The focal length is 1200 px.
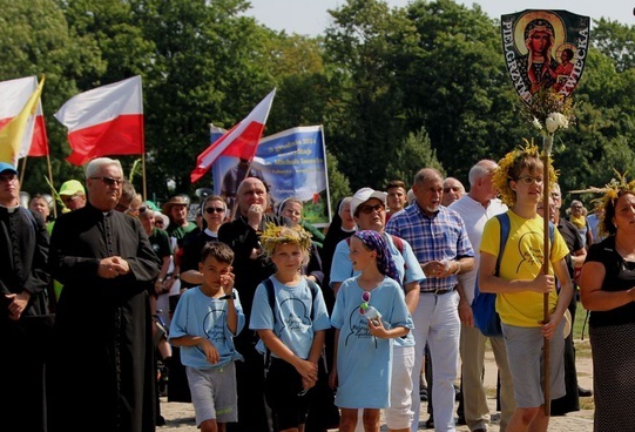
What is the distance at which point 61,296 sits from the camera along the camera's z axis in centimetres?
849

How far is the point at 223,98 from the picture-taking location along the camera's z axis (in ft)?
182

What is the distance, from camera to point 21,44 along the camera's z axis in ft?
176

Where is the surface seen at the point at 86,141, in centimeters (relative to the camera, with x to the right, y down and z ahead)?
(-307, -99, 1596)

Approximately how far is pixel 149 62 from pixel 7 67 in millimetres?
6390

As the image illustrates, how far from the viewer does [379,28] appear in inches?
2322

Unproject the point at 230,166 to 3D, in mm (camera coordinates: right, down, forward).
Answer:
(-1328, -763, 18390)

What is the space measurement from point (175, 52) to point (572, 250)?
47.5 meters

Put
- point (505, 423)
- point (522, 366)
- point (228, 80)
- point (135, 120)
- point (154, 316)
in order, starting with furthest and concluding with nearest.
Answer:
point (228, 80), point (135, 120), point (154, 316), point (505, 423), point (522, 366)

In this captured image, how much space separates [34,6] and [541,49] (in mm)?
49217

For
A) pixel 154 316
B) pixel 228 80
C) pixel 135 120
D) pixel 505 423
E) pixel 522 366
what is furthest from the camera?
pixel 228 80

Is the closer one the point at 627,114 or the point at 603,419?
the point at 603,419

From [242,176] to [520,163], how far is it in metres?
10.8

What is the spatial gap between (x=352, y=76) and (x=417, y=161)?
8.50 m

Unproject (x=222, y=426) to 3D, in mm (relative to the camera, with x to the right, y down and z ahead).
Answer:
(-622, 1378, 7862)

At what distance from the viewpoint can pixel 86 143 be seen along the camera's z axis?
16.0 m

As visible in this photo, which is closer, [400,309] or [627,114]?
[400,309]

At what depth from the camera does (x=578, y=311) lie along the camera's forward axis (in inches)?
864

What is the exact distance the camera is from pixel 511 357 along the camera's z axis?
289 inches

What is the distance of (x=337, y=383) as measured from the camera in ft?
24.9

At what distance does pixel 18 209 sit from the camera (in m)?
9.63

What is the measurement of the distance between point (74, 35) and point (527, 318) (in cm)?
5110

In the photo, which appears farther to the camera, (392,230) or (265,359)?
(392,230)
